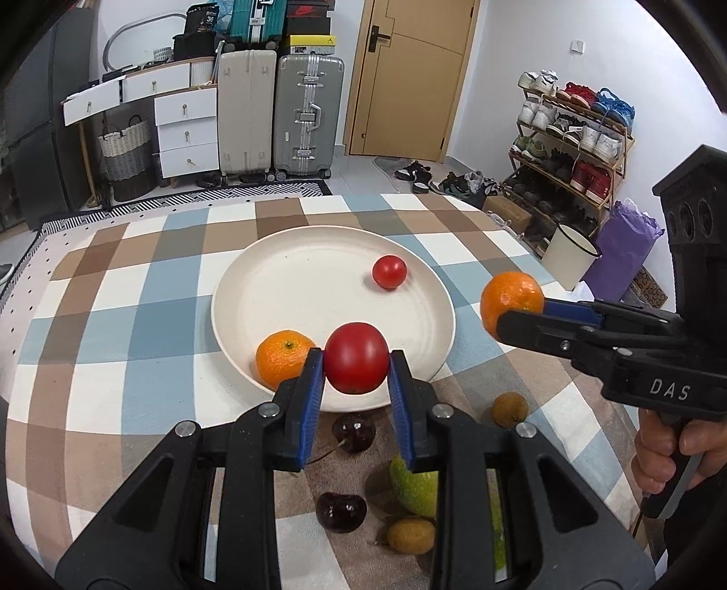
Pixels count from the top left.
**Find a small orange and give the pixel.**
column 282, row 361

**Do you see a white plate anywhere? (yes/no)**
Yes

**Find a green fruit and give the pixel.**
column 416, row 488

